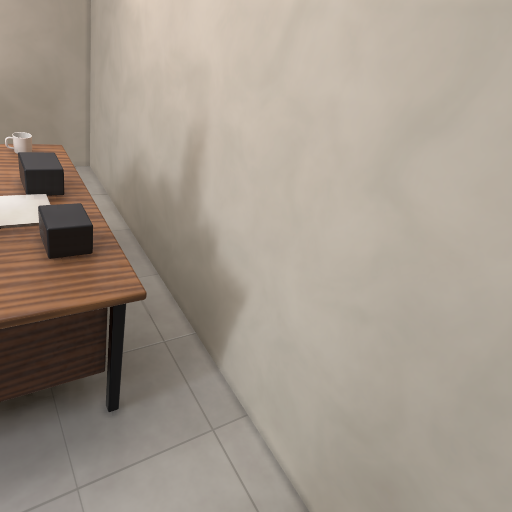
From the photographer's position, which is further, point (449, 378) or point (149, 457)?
point (149, 457)

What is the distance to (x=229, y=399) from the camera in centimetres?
204.4

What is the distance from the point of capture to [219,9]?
1.71 metres

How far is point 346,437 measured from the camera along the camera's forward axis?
4.680 ft

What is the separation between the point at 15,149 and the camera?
211.6 cm

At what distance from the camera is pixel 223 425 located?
1.91 metres

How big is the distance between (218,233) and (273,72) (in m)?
0.81

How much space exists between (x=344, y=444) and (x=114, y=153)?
274.1 cm

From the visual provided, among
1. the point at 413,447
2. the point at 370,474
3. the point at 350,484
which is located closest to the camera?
the point at 413,447

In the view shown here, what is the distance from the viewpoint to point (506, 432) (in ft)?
3.15

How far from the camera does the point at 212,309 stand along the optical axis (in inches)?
84.87

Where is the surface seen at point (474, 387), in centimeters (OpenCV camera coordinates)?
(55.7, 33.5, 101.2)

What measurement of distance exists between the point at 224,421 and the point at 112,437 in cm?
51.3

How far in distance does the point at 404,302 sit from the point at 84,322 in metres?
1.17

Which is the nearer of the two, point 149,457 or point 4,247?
point 4,247

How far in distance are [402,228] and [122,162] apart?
2.51 metres

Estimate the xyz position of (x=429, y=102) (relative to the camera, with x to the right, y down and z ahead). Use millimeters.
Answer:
(439, -389, 1006)

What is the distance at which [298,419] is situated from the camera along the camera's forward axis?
64.93 inches

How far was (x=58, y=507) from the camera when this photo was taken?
4.857 feet

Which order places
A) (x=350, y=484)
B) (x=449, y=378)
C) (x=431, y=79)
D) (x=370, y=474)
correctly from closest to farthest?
(x=431, y=79), (x=449, y=378), (x=370, y=474), (x=350, y=484)

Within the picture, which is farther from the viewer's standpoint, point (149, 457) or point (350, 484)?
point (149, 457)

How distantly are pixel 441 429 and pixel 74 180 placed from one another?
1924 millimetres

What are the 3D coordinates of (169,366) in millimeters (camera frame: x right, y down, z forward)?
(-464, 592, 2129)
